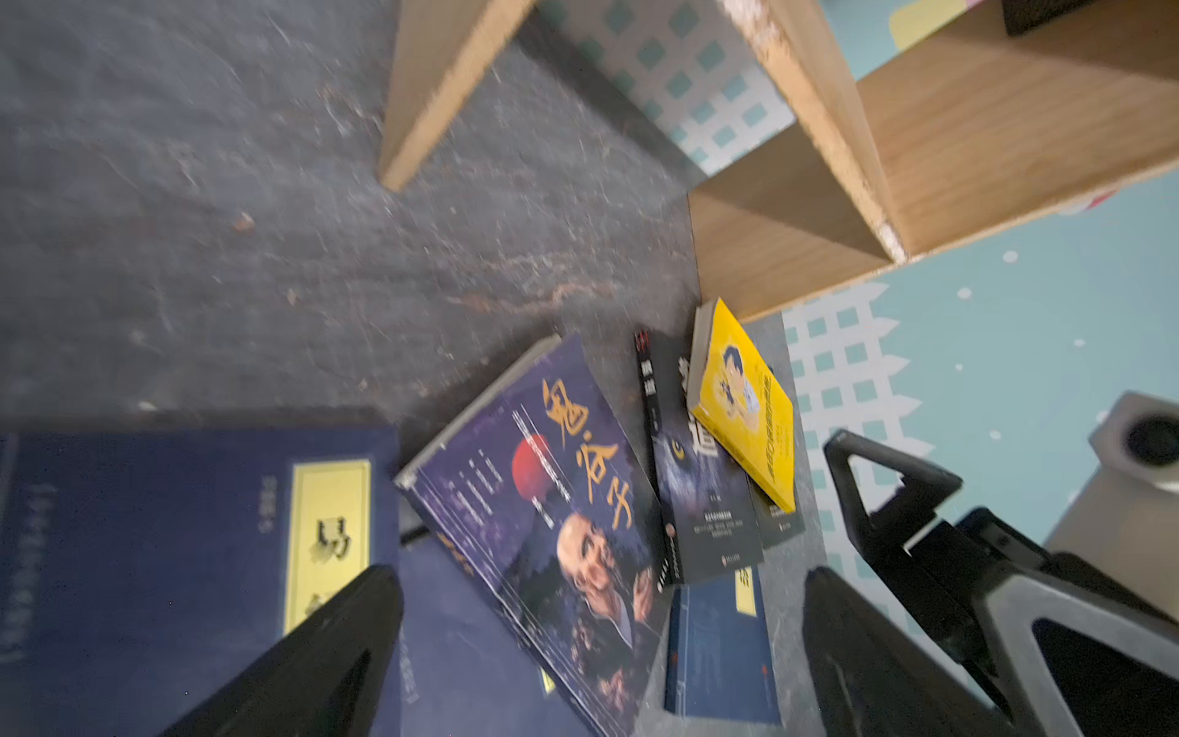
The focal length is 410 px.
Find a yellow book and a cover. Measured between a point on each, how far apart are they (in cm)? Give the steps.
Yellow book: pixel (739, 403), depth ≈ 45.7 cm
Cover: pixel (714, 541), depth ≈ 37.2 cm
Offset across the image ≈ 11.9 cm
Depth offset = 45.7 − 37.2 = 8.5 cm
Total distance = √(offset across the image² + depth offset²) = √(11.9² + 8.5²) = 14.6 cm
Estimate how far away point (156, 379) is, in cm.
17.1
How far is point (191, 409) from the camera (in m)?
0.18
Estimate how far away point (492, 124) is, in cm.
34.6
